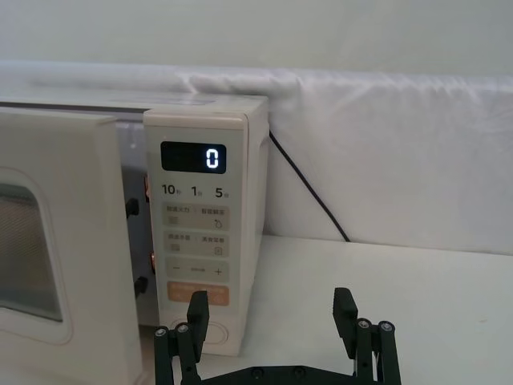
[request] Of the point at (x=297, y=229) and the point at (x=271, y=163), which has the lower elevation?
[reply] point at (x=297, y=229)
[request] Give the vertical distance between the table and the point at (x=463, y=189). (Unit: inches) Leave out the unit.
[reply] 4.9
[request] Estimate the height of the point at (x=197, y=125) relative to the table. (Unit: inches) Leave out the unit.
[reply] 9.9
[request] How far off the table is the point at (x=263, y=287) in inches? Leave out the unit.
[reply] 0.0
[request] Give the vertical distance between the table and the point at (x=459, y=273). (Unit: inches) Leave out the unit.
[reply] 0.0
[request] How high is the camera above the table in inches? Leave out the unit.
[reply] 11.4
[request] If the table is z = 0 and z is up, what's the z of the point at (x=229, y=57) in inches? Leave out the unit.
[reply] 12.6
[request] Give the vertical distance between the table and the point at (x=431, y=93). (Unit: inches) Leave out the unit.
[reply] 10.9
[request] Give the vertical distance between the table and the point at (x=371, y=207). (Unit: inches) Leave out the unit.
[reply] 3.0
